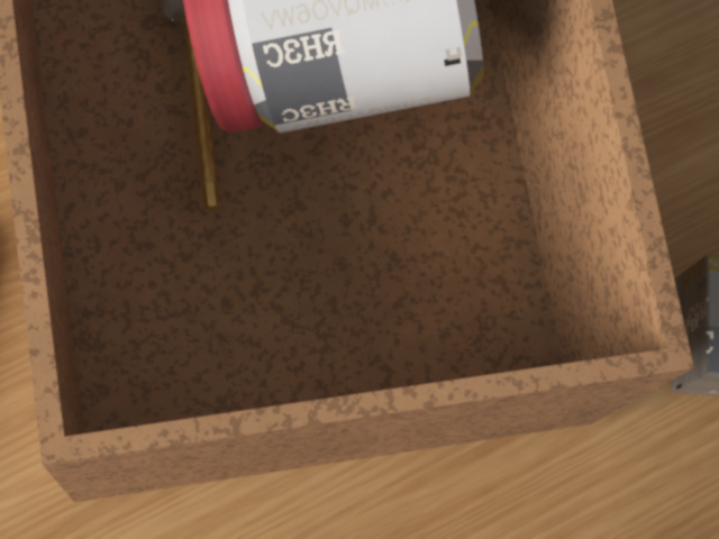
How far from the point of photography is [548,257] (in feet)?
1.869

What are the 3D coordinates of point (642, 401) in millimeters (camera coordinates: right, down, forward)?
(110, 52, 574)

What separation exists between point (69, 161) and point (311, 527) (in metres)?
0.171

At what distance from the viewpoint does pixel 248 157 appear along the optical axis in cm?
57.7

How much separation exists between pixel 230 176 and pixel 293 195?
2.6 cm

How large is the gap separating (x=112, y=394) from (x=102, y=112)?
11.3cm

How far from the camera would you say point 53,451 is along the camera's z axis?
0.425 m

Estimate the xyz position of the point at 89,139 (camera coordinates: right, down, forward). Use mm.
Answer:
(-106, -51, 572)

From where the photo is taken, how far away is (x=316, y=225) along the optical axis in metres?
0.573

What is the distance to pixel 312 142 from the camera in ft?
1.909

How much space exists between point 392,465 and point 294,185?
0.381ft

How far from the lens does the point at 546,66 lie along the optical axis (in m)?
0.539

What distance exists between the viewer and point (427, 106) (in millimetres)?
591

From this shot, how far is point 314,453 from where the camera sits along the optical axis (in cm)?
51.0

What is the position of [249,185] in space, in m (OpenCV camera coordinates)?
(-0.043, -0.033, 0.574)

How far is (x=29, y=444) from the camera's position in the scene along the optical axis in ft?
1.782

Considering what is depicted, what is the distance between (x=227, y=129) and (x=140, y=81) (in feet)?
0.277

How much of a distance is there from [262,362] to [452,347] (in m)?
0.074
